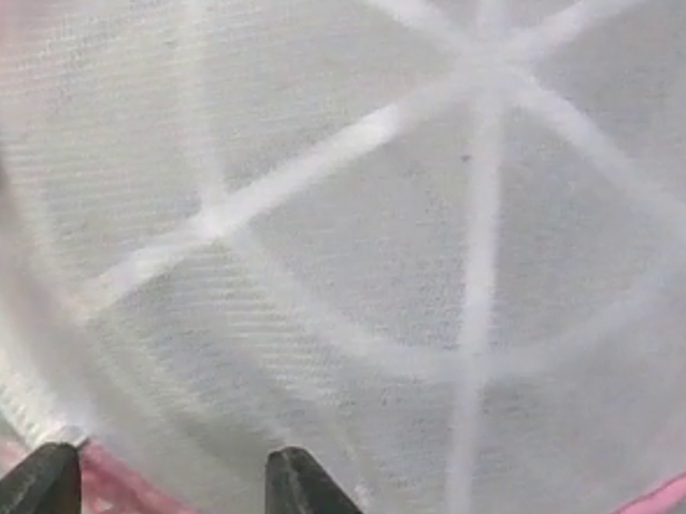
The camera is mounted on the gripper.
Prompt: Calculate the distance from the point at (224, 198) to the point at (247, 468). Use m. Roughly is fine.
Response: 0.04 metres

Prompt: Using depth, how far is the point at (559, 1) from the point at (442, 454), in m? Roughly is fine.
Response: 0.07 metres

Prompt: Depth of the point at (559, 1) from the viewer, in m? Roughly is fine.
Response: 0.15 metres

